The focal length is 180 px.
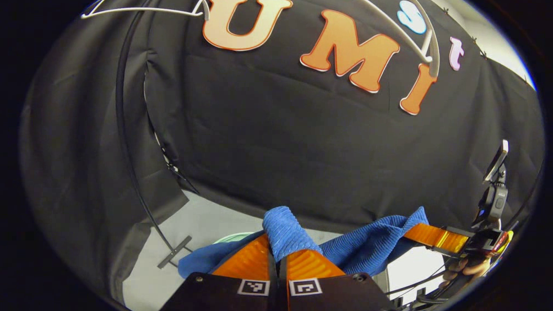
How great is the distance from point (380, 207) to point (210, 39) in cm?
134.8

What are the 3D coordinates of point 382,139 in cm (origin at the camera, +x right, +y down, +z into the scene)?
(47.2, -7.7, 68.0)

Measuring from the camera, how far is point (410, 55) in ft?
1.394

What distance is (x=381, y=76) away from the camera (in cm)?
52.0

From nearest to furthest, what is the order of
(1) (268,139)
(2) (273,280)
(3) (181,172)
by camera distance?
(2) (273,280), (1) (268,139), (3) (181,172)

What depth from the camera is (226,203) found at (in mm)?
1106

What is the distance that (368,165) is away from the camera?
30.77 inches

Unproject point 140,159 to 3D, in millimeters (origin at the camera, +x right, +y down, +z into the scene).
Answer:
(-720, 34, 730)

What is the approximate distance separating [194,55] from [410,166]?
1.183 metres

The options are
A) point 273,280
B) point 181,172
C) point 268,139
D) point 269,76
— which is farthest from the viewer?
point 181,172

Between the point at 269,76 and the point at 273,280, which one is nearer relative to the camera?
the point at 273,280

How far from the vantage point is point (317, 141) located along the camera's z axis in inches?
30.05

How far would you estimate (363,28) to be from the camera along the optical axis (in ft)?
1.374

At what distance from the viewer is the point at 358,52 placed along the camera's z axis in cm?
49.1

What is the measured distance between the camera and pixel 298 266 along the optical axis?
0.320 feet

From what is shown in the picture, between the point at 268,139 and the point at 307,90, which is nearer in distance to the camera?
the point at 307,90

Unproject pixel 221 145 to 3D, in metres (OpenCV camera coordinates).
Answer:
(-0.274, -0.058, 0.847)

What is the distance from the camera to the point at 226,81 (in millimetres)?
644

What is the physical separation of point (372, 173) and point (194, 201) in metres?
1.114

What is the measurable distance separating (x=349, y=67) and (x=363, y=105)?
0.184 metres

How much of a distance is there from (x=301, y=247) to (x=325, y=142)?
688 mm

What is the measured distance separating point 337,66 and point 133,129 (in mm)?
943
